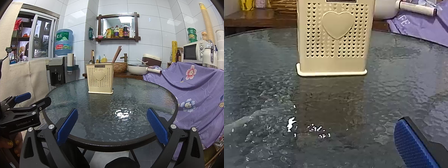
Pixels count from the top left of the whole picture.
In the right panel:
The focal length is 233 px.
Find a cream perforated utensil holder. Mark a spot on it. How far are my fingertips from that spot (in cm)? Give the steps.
Where the fingertips would meet: pixel (302, 114), depth ≈ 13.1 cm
Cream perforated utensil holder: pixel (333, 31), depth ≈ 40.2 cm
Forward = object depth - fingertip depth = 40.2 - 13.1 = 27.1 cm
Right of the fingertips ≈ 5.4 cm
Down from the fingertips ≈ -7.3 cm
Distance = √(forward² + right² + down²) = √(27.1² + 5.4² + (-7.3)²) = 28.6 cm
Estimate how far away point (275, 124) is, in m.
0.285
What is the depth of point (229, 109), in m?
0.312
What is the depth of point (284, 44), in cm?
64.1
